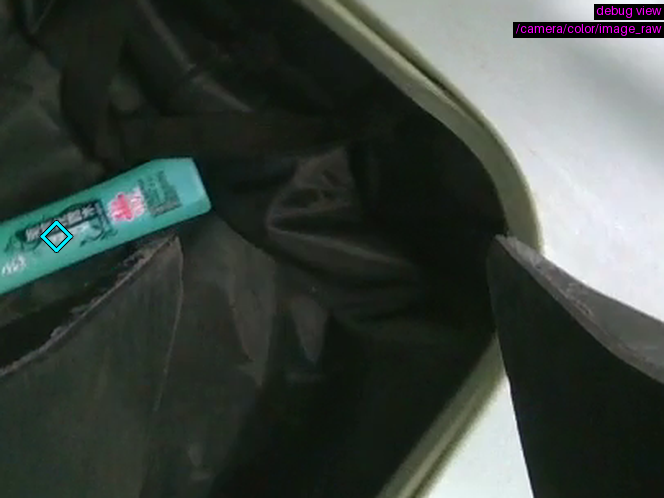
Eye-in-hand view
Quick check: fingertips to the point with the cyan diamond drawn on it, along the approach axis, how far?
0.096 m.

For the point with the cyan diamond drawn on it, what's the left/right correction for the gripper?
0.140 m left.

